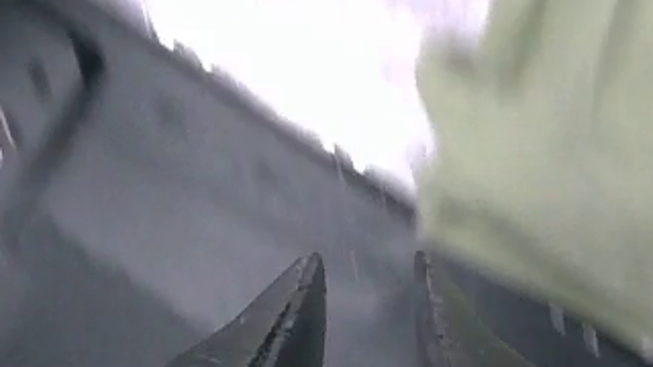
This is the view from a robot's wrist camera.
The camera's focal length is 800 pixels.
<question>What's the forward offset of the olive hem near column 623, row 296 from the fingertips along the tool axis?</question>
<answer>0.037 meters ahead.</answer>
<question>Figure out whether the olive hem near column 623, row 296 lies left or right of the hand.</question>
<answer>Right, as far as I can tell.</answer>
